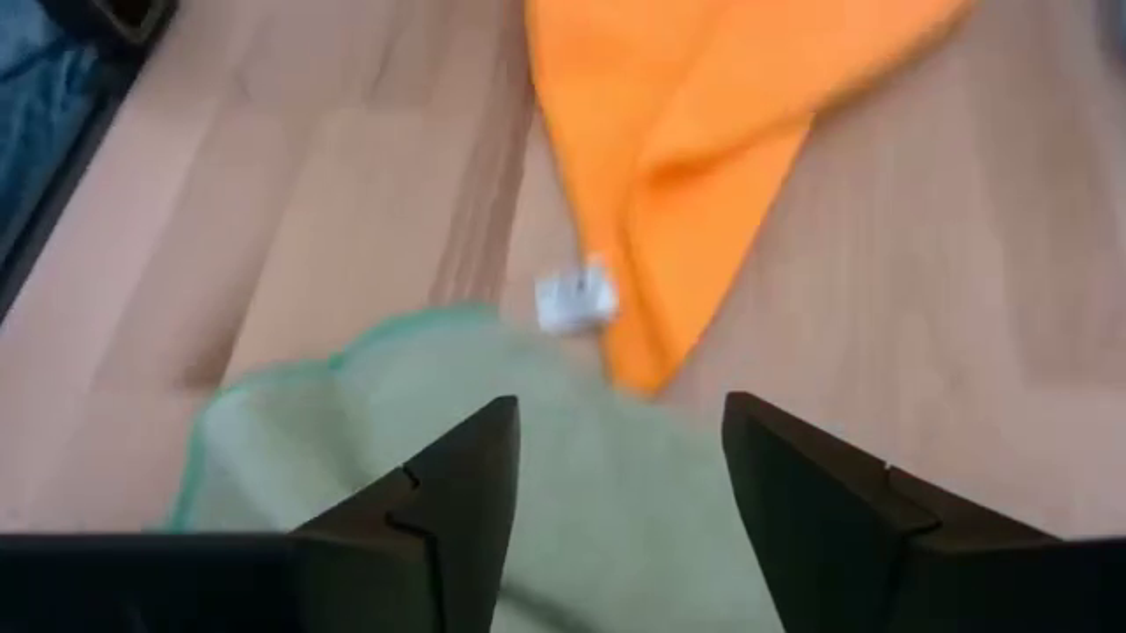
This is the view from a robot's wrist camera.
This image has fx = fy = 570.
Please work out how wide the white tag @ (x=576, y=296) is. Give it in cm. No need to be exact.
My estimate is 3 cm.
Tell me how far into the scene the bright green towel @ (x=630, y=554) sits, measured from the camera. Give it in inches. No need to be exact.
The camera is 7 in from the bright green towel @ (x=630, y=554).
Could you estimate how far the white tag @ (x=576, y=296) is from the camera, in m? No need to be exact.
I'd estimate 0.21 m.
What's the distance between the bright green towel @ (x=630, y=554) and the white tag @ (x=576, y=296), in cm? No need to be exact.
My estimate is 9 cm.
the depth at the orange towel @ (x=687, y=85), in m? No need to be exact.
Around 0.25 m.
